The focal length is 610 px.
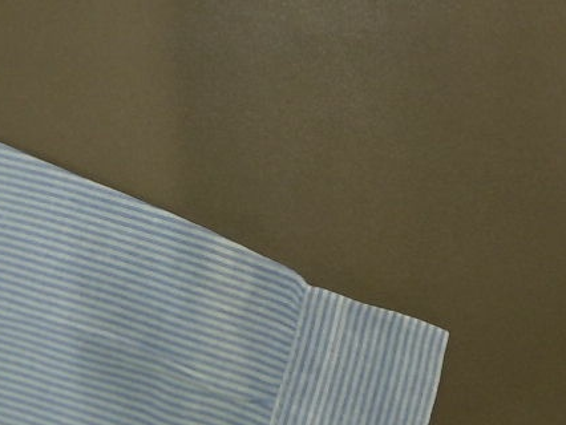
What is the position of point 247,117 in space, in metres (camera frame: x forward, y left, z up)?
(0.198, 0.011, 0.030)

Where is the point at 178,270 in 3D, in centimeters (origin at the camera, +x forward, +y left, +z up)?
(19.2, 3.2, -1.8)

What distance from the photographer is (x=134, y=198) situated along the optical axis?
0.645ft

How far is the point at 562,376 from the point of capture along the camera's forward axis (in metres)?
0.180

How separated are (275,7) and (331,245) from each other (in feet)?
0.261

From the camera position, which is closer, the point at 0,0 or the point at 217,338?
the point at 217,338

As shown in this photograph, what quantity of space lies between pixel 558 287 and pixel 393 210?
5.5 cm

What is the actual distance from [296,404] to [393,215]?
6.5 centimetres

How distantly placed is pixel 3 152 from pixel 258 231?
0.283ft

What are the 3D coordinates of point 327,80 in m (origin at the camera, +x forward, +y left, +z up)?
(0.198, -0.014, 0.042)

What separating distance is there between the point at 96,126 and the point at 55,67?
0.080 feet

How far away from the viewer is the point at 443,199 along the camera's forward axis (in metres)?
0.190

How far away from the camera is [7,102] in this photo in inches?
8.03

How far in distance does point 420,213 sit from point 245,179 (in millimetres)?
56

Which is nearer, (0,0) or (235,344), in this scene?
(235,344)

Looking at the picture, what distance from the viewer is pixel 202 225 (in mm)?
194

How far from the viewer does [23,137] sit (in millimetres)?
202

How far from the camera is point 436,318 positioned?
0.185 m

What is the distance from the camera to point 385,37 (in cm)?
19.9

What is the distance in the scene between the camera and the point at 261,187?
194 mm
